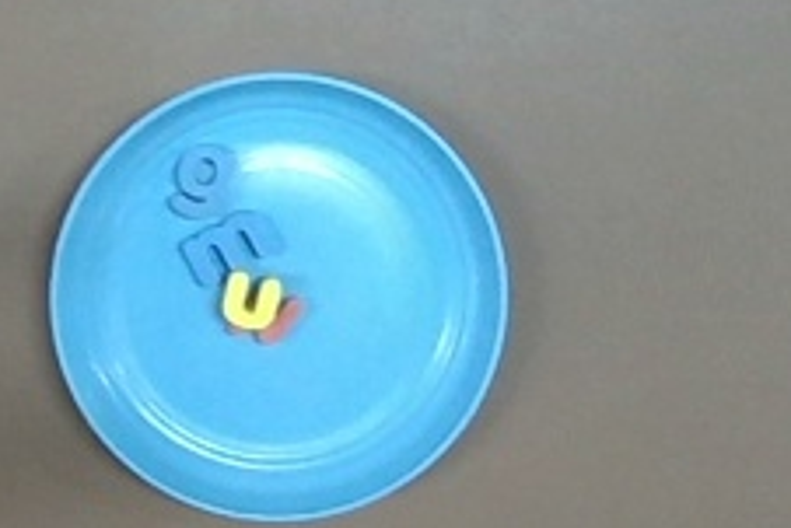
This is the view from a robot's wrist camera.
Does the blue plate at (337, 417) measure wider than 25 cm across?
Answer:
no
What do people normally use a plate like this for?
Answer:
It is normally used for holding or serving food.
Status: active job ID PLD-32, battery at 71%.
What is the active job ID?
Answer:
PLD-32
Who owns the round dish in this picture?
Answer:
I can't tell who owns it from a photo.
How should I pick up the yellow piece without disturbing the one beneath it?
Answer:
Grip its sides and lift straight up.
